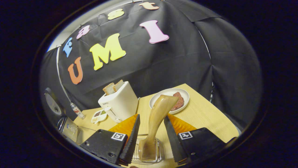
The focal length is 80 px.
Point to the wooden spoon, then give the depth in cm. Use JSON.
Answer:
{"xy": [155, 121], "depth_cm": 10.2}

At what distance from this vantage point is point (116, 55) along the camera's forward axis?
0.526m

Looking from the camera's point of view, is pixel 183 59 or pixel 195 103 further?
pixel 183 59

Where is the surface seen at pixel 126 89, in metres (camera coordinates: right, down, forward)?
(-0.107, 0.025, 0.360)

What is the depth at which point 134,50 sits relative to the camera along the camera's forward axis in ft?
1.672

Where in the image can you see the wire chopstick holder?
(160, 151)

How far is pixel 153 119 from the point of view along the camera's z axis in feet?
0.339

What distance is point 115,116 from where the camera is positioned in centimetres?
28.7

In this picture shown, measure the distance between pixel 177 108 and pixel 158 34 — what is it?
56.8 centimetres

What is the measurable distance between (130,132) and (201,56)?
740 mm

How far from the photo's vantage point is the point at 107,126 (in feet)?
0.992

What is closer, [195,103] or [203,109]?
[203,109]

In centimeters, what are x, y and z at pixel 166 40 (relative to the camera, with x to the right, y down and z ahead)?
(14.0, -39.5, 46.7)

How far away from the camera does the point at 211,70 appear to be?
0.535m

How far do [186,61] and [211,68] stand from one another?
313mm

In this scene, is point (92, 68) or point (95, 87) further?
point (95, 87)

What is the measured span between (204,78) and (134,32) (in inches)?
30.90

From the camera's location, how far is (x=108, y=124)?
31.5 centimetres

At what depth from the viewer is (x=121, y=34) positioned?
462mm
